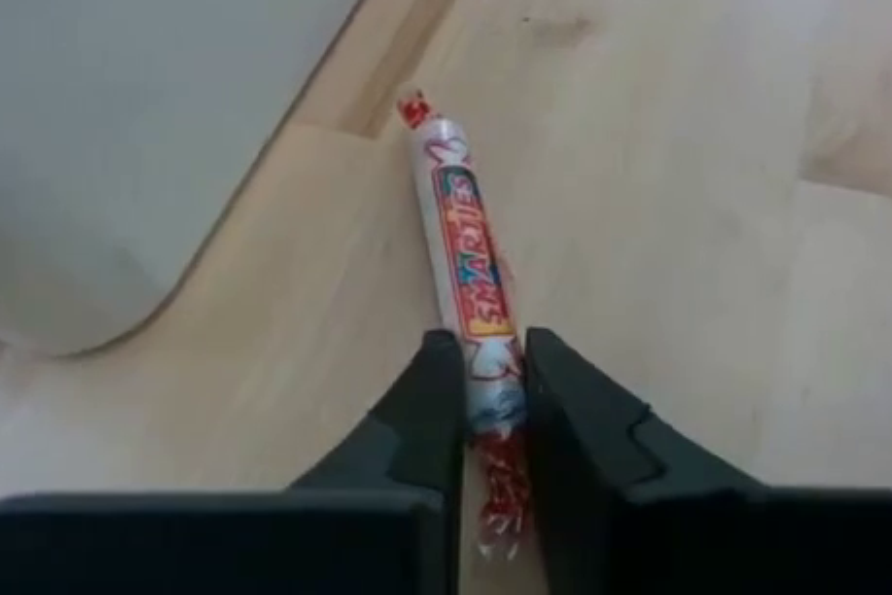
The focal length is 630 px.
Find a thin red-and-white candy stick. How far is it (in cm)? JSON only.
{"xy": [469, 275], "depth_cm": 10.4}
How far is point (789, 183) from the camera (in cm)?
11.0
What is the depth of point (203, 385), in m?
0.111
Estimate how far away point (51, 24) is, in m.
0.083
